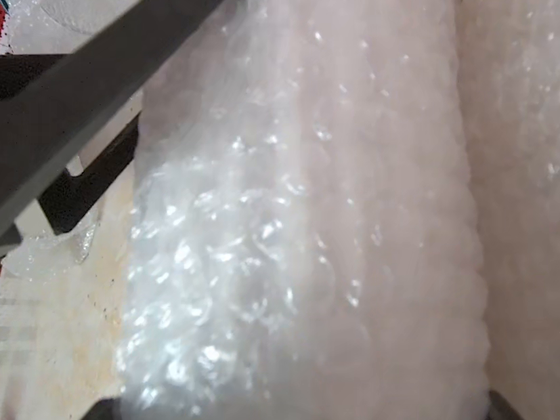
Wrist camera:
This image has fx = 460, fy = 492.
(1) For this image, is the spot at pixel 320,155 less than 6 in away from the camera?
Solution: yes
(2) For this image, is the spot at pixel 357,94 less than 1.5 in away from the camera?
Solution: no
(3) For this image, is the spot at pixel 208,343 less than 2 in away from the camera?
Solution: no
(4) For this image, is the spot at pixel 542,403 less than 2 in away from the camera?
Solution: no
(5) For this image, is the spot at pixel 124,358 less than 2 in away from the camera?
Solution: no
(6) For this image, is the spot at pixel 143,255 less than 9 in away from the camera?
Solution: yes
